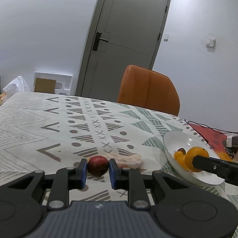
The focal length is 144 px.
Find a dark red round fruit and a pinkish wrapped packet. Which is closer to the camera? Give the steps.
Dark red round fruit: pixel (98, 166), depth ≈ 13.4 cm
Pinkish wrapped packet: pixel (129, 160), depth ≈ 26.0 cm
Compare the depths: 13.4 < 26.0
Closer to the camera: dark red round fruit
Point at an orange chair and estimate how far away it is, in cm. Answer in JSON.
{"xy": [149, 90], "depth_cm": 84.5}
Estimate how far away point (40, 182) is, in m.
0.082
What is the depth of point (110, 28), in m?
1.354
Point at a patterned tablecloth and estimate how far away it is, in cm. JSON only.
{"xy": [27, 130], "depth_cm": 28.2}
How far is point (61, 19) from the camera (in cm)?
120.8
